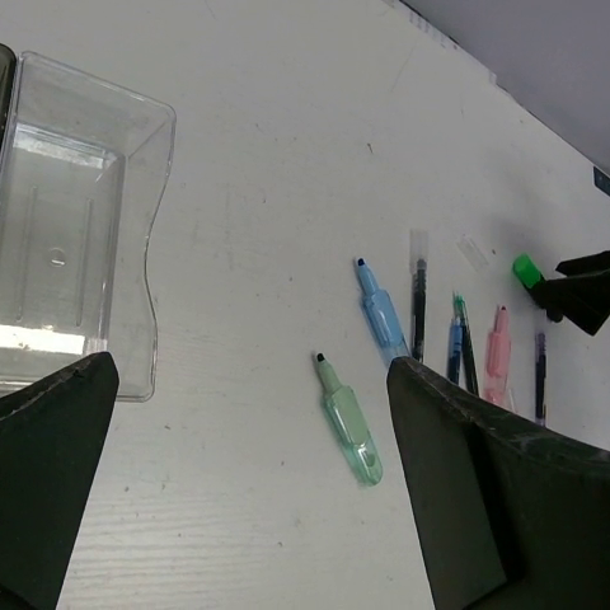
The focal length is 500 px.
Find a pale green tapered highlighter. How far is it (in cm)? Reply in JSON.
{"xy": [341, 400], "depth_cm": 38.6}
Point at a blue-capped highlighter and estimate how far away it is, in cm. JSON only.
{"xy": [376, 304], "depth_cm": 42.1}
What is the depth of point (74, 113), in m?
0.307
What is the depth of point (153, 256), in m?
0.325
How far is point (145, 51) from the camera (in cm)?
34.1
